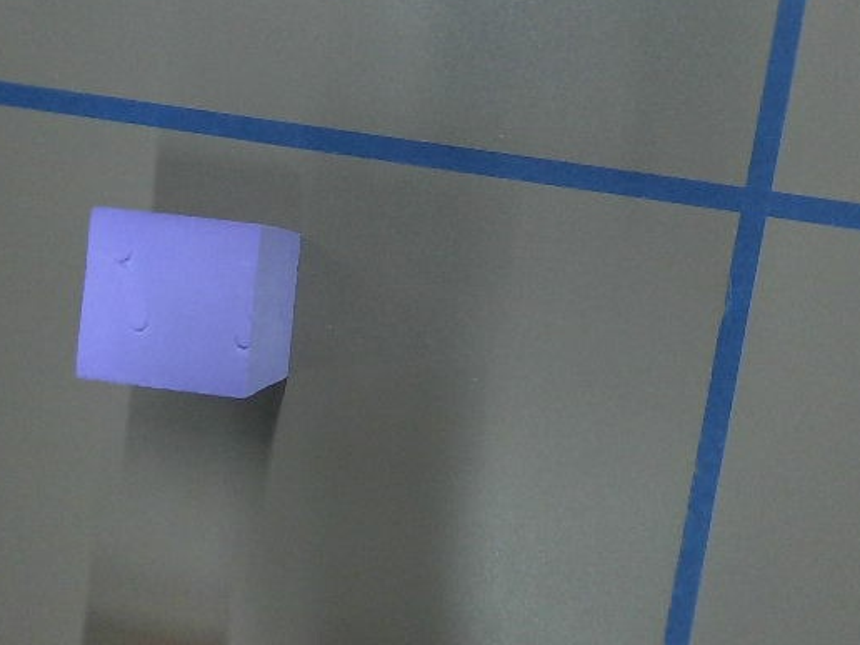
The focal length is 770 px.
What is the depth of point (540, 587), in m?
0.321
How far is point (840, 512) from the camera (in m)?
0.309
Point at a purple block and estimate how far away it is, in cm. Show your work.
Location: (189, 297)
Opposite edges: (84, 292), (293, 315)
Span in the image = sqrt((293 - 84)^2 + (315 - 292)^2) = 210 px
Real span: about 8.0 cm
Depth = focal length * real span / span in the image = 770 * 8.0 / 210 = 29.3 cm
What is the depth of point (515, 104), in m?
0.316
